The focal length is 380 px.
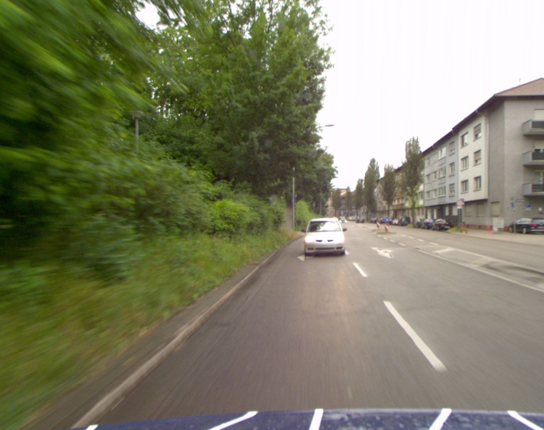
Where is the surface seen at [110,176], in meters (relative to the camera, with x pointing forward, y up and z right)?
(5.76, 0.54, -2.25)

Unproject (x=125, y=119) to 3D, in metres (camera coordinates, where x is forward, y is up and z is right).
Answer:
(5.01, 1.19, -1.77)

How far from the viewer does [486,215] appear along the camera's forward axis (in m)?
38.7

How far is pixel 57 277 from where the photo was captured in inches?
216

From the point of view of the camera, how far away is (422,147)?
59.1 meters

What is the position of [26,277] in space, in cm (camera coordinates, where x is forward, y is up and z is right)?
(505, -77, -294)

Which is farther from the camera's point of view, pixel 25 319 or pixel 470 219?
pixel 470 219

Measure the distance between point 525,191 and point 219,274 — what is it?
3548 cm

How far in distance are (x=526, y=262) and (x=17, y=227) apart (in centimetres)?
1423

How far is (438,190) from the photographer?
56676mm

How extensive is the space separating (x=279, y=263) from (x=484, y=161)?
112 feet

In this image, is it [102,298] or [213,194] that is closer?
[102,298]

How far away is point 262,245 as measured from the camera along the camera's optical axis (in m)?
15.8

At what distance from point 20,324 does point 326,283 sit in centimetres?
650

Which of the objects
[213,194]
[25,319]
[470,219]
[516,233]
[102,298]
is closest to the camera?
[25,319]

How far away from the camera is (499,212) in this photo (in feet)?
116

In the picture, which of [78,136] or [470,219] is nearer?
[78,136]

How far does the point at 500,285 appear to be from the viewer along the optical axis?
8.40 metres

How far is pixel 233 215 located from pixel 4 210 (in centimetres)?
960

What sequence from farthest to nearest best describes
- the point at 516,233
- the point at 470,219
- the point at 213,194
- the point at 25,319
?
1. the point at 470,219
2. the point at 516,233
3. the point at 213,194
4. the point at 25,319

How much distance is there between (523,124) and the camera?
1317 inches

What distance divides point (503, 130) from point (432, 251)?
83.5 feet

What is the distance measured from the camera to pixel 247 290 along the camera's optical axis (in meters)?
9.13
